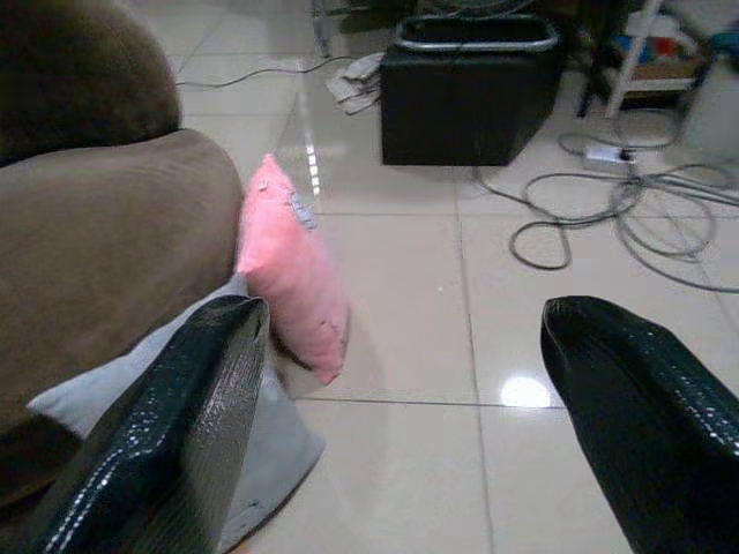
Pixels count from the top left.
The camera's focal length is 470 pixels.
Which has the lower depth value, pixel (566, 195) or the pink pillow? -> pink pillow
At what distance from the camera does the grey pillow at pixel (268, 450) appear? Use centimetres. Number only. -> 66.0
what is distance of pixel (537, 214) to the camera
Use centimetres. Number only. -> 116.1
